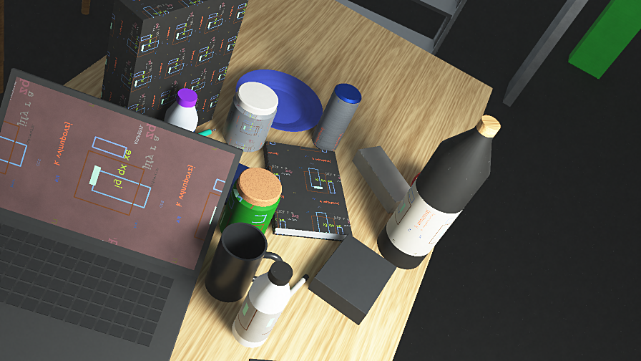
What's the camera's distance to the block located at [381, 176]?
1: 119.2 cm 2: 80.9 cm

1

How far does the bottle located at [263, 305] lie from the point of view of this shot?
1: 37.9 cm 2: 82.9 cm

2

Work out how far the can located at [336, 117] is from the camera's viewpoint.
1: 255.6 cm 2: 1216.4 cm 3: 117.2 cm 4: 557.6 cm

3

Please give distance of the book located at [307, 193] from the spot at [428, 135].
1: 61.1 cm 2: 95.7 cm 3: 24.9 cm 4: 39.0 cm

4

